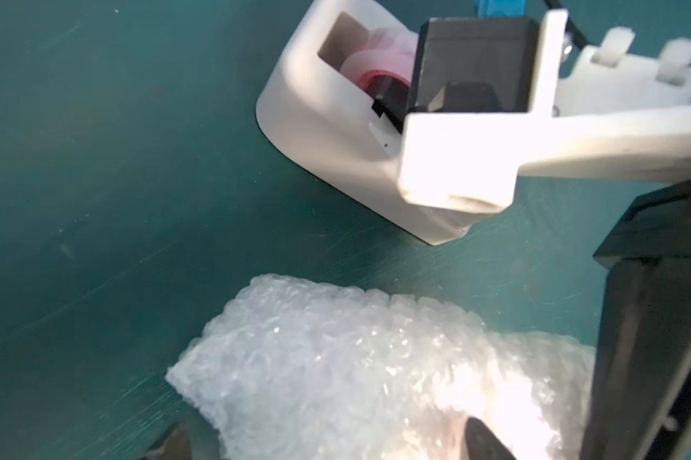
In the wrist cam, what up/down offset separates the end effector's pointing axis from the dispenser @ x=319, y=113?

To bring the jaws onto the dispenser @ x=319, y=113 vertically in the wrist view, the gripper should travel 5.5 centimeters up.

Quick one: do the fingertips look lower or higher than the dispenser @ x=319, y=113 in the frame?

The fingertips are lower in the frame.

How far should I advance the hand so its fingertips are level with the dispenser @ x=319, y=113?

The gripper's remaining advance to be level with the dispenser @ x=319, y=113 is 7.4 centimeters.

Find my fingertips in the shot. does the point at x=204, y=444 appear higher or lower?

The point at x=204, y=444 is lower in the shot.

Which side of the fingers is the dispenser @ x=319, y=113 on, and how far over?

Taken left-right from the claw, the dispenser @ x=319, y=113 is located 0.4 centimeters to the left.

